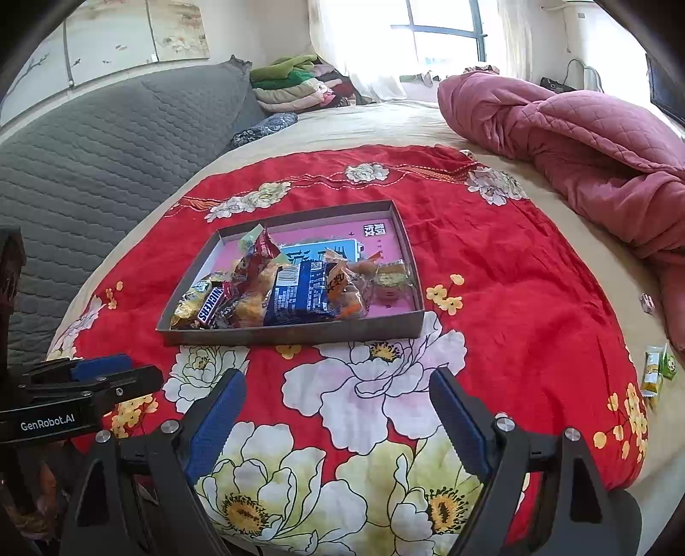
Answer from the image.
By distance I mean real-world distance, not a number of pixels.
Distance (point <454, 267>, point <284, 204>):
33.2 cm
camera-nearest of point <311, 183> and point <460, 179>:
Point <460, 179>
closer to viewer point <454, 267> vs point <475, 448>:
Point <475, 448>
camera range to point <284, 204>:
47.0 cm
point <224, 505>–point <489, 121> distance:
88.8 cm
